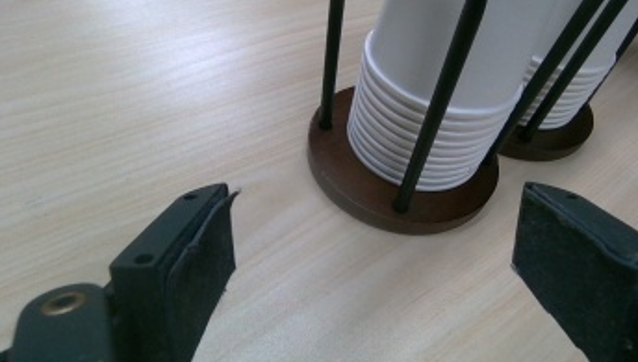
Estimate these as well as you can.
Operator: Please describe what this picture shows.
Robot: The picture shows stacks of white cups in holders with dark brown bases and thin black rods, standing on a light wood-grain surface, with the dark jaws of a gripper in the foreground.
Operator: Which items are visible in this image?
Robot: Stacked white cups, holders with brown bases and black rods, a light wood-grain surface and two dark gripper jaws are visible.
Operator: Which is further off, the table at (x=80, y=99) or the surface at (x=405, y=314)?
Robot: The table at (x=80, y=99)
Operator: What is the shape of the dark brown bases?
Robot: The dark brown bases are round and flat, like discs.
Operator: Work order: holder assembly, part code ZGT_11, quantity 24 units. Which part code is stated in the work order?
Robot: The part code stated in the work order is ZGT_11.
